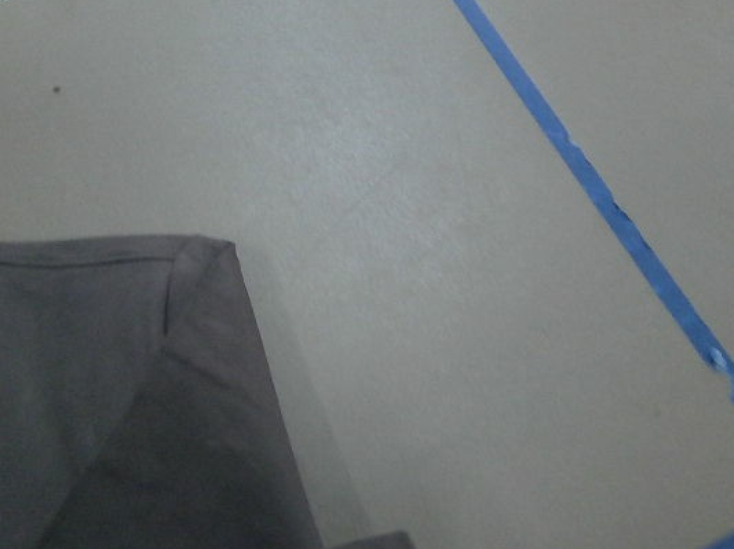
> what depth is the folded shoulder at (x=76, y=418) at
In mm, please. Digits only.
247
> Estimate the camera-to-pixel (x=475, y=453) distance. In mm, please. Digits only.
236
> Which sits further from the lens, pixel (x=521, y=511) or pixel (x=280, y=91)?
pixel (x=280, y=91)
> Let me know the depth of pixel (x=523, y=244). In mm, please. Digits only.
270
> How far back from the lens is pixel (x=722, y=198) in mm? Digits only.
274
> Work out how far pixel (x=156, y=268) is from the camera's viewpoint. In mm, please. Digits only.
271
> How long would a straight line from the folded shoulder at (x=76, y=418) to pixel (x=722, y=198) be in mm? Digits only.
281
